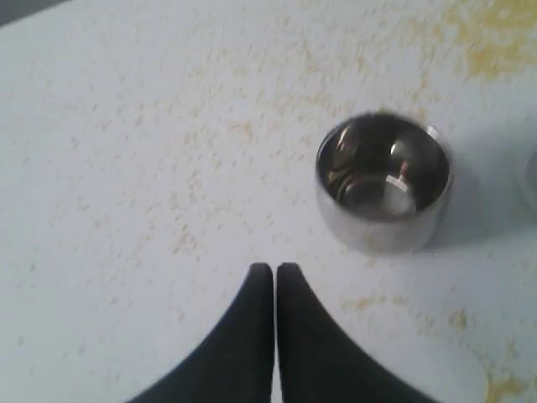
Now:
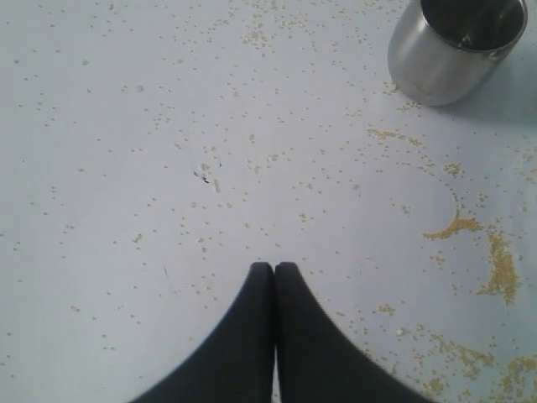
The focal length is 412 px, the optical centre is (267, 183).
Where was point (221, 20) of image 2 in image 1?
[147, 233]
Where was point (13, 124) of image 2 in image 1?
out of view
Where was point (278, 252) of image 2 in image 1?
out of view
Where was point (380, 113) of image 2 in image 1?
[347, 278]
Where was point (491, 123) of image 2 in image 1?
[478, 242]
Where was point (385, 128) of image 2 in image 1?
[359, 294]
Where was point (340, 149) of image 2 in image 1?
hidden
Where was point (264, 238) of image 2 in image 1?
out of view
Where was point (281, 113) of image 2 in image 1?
hidden
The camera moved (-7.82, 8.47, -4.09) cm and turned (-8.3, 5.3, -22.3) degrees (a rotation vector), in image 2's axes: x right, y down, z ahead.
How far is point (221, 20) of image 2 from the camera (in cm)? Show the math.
Match in image 1: (147, 233)
Lens distortion: small
Without the rotation = (147, 233) rotated by (8.3, -5.3, 22.3) degrees = (106, 117)
Disparity in x = 106 - 221 = -115 px
Pixels from centre = 106 - 267 = -161 px
Depth = (focal length * move right - pixels from centre * move ahead) / disparity = (412 * (-7.82) - (-161) * (-4.09)) / (-115) = (-3221.84 - 658.49) / (-115) = -3880.33 / (-115) = 33.7 cm
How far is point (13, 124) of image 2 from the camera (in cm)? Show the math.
Match in image 1: out of view, so can't triangulate
Depth: about 30.4 cm
